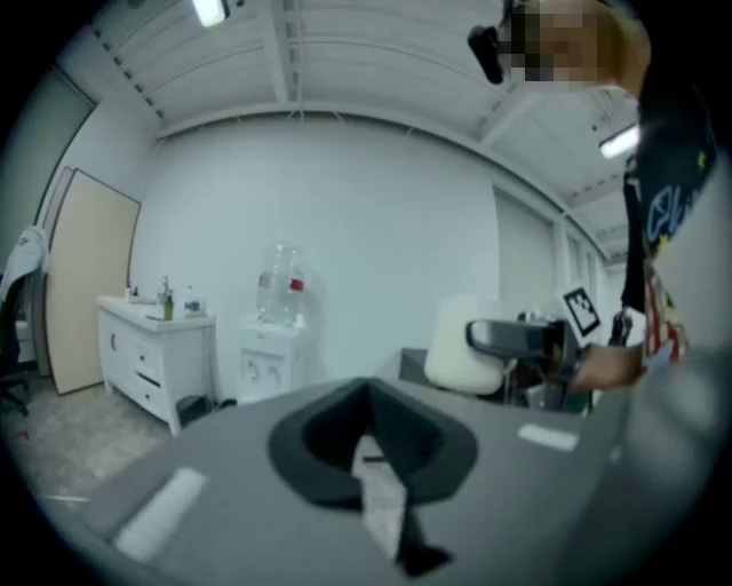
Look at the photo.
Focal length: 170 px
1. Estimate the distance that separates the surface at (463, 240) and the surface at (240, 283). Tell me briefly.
About 5.6 feet apart.
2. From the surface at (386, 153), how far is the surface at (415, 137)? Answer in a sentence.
It's about 1.5 feet.
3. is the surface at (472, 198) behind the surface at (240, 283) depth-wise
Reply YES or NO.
YES
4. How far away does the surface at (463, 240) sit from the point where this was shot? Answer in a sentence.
Its depth is about 4.2 feet.
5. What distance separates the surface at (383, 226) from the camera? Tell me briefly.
Around 3.9 feet.
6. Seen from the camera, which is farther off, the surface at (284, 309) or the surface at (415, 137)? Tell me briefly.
Farther: the surface at (415, 137)
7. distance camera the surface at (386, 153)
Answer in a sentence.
The depth is 4.1 feet.
